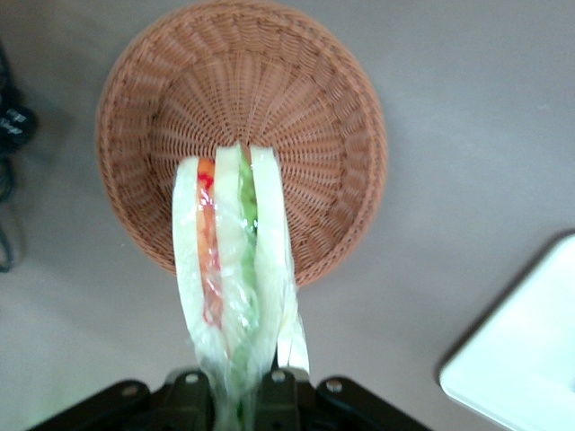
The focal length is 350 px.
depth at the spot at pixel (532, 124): 36.0 centimeters
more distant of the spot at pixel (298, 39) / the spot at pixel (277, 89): the spot at pixel (277, 89)
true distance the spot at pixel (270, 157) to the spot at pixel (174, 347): 43.5 centimeters
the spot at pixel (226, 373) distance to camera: 11.7 centimeters
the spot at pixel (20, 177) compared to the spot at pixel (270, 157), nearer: the spot at pixel (270, 157)
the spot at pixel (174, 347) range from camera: 48.5 centimeters
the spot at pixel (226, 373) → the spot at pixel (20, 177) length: 45.4 centimeters
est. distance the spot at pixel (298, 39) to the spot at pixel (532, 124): 25.6 centimeters
